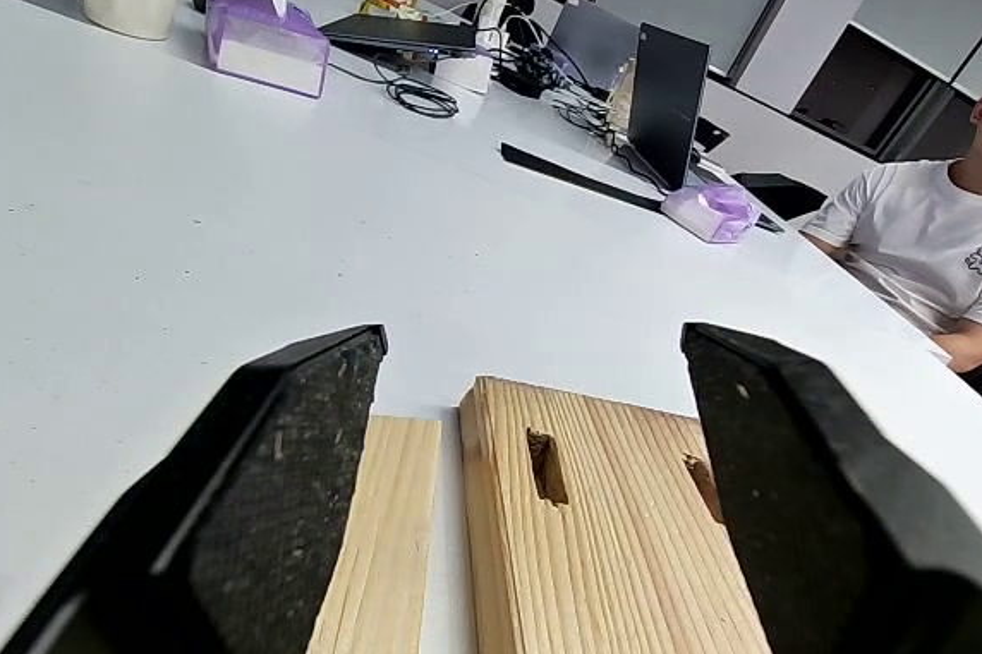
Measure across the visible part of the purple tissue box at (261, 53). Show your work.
Real span ~ 6.9 cm
Edge pixels: (254, 81), (274, 8)
Apparent span = sqrt((274 - 254)**2 + (81 - 8)**2) = 76 px
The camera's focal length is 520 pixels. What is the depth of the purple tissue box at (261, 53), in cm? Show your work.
Depth = focal length * real span / apparent span = 520 * 6.9 / 76 = 47.2 cm
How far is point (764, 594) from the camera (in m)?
0.070
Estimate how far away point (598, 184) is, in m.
0.742
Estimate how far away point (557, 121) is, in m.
1.030
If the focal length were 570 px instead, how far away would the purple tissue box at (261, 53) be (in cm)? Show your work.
Depth = focal length * real span / apparent span = 570 * 6.9 / 76 = 51.8 cm
